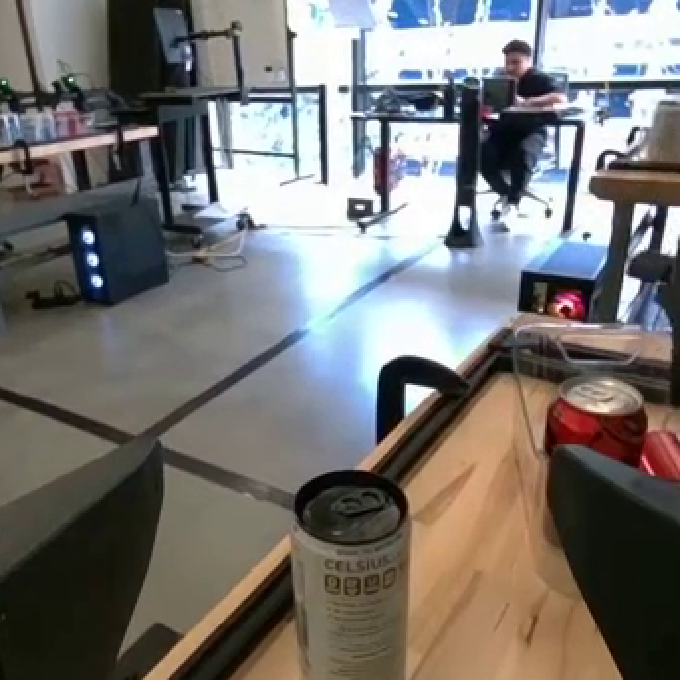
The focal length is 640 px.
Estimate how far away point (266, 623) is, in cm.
43.0
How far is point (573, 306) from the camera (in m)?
2.090
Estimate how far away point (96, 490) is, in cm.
8.3
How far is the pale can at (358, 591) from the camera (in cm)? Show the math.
Real span ≈ 5.5 cm
Edges: (294, 591), (409, 591)
Span in the image = 409 - 294 = 115 px
Depth = focal length * real span / span in the image = 640 * 5.5 / 115 = 30.6 cm
